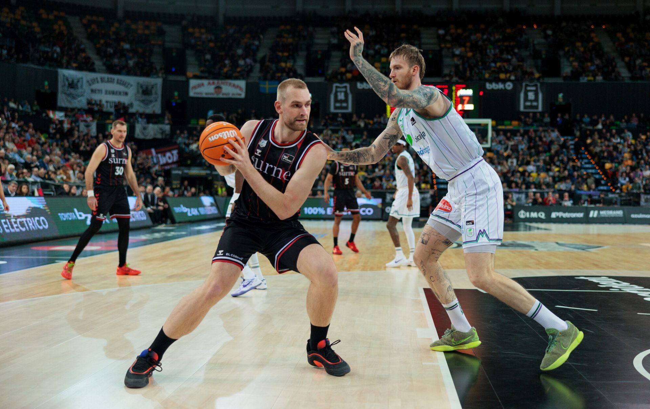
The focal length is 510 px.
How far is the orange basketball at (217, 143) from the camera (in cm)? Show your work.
Endpoints: (228, 122), (210, 163)
Physical size ≈ 27.0 cm
Apparent size = sqrt((228 - 210)^2 + (163 - 122)^2) = 45 px
Depth = focal length * physical size / apparent size = 510 * 27.0 / 45 = 306.0 cm
